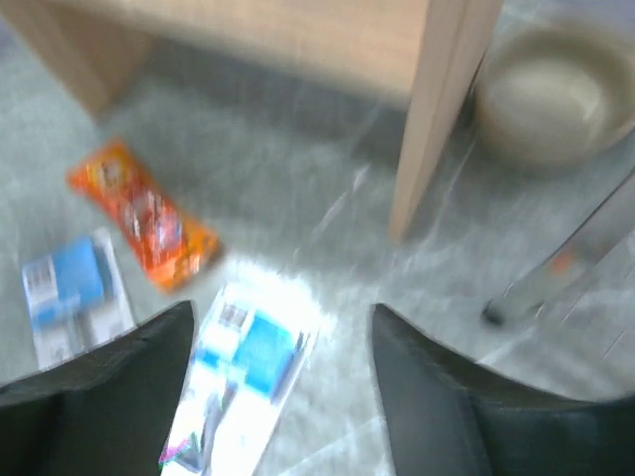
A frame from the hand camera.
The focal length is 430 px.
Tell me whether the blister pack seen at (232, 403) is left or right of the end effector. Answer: Left.
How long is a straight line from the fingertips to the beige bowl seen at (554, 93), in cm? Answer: 43.3 centimeters.
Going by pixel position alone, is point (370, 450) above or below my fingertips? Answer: Below.
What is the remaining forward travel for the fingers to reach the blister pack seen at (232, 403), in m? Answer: 0.065 meters.
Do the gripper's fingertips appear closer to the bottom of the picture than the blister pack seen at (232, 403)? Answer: No.
